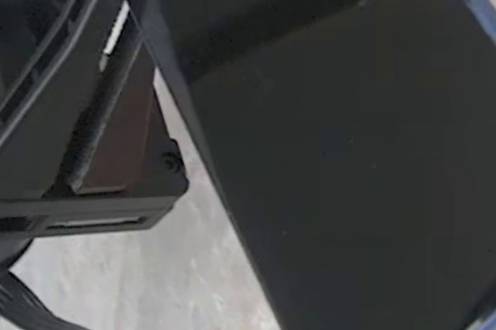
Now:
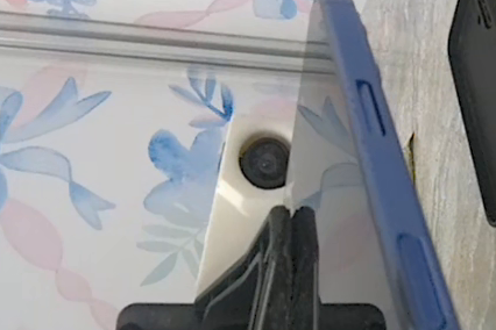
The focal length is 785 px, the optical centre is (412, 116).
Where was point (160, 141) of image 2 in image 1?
out of view
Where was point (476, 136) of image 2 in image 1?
out of view
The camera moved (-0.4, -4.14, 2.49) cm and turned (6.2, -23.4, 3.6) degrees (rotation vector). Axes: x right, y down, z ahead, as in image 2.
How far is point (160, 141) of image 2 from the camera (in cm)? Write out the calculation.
Match in image 1: out of view, so can't triangulate
Depth by eye ≈ 89.9 cm
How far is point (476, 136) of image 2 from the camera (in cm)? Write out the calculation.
Match in image 1: out of view, so can't triangulate
Depth by eye ≈ 47.8 cm
